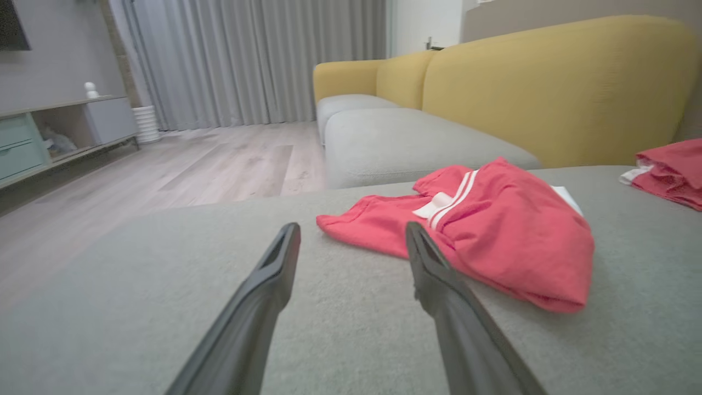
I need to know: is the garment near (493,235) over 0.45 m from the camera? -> no
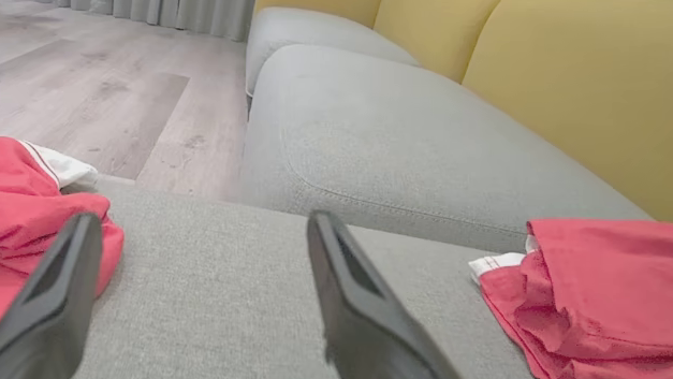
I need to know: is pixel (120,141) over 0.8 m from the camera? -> yes
